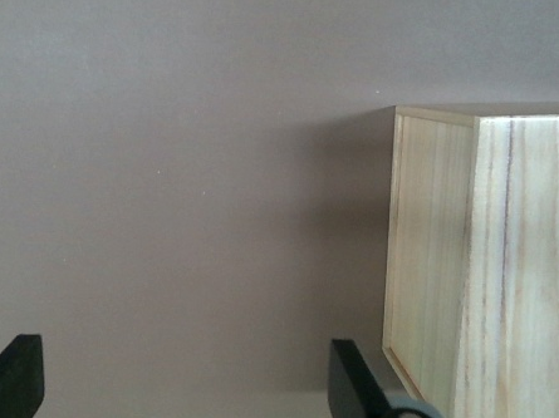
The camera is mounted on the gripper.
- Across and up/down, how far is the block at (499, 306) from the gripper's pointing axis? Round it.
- 0.27 meters to the right, then 0.08 meters down
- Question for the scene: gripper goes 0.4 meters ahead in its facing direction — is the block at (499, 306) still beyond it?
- nope
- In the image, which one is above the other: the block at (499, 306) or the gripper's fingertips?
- the block at (499, 306)
